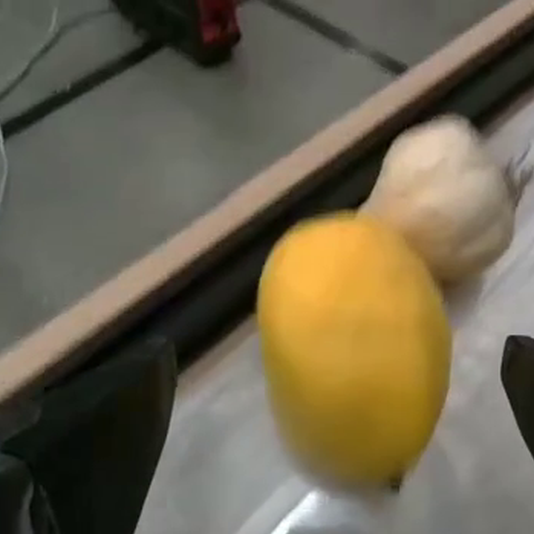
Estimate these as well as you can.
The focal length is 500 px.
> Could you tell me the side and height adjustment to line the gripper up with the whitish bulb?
Right 1.2 inches and up 1.2 inches
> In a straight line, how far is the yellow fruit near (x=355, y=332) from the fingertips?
0.3 inches
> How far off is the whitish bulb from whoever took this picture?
5.2 inches
